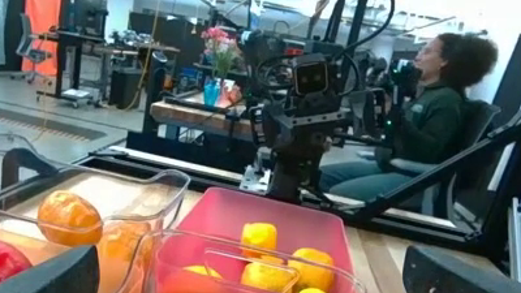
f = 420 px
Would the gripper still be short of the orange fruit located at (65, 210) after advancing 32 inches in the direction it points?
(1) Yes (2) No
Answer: (2)
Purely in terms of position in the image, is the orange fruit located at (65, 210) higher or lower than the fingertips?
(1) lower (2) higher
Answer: (2)
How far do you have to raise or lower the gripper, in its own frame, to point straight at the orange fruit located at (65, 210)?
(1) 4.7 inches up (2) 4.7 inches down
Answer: (2)
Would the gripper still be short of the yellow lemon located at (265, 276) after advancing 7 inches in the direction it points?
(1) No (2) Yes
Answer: (2)
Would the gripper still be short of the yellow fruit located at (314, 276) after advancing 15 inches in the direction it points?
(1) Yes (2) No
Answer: (2)
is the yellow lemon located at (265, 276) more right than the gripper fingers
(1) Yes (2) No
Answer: (1)
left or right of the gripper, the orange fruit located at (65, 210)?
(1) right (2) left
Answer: (2)
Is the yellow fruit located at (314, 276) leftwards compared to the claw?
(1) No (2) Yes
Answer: (1)
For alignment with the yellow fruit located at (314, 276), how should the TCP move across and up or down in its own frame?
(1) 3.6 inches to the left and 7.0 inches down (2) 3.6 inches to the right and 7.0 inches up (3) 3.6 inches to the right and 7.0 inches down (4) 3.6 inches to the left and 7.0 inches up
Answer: (3)
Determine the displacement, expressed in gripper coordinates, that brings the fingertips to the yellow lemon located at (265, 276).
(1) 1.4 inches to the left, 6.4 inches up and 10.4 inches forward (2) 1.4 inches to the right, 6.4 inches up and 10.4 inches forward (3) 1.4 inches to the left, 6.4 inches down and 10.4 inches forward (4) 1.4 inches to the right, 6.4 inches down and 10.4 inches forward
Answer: (4)
